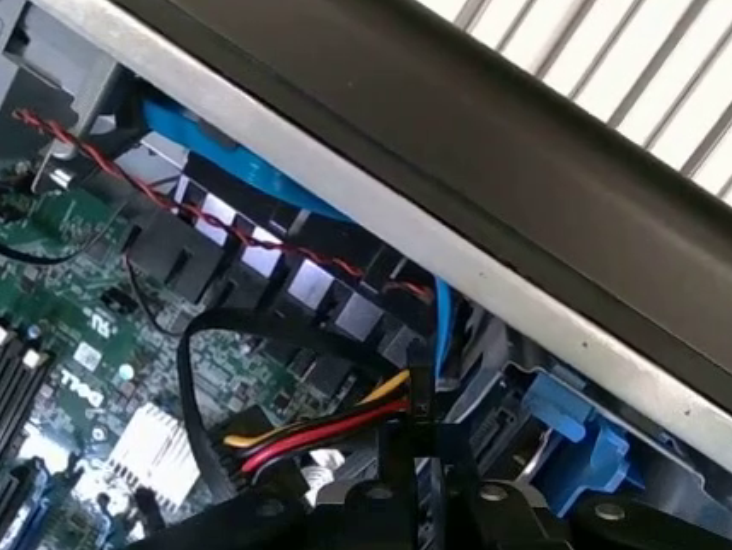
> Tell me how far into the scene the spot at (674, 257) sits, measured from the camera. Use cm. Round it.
I'd say 15 centimeters.
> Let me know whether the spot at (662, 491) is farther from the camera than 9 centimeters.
yep
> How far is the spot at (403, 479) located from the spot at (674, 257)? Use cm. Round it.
I'd say 8 centimeters.
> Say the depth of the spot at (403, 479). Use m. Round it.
It's roughly 0.12 meters from the lens.
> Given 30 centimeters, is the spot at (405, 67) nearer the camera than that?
yep
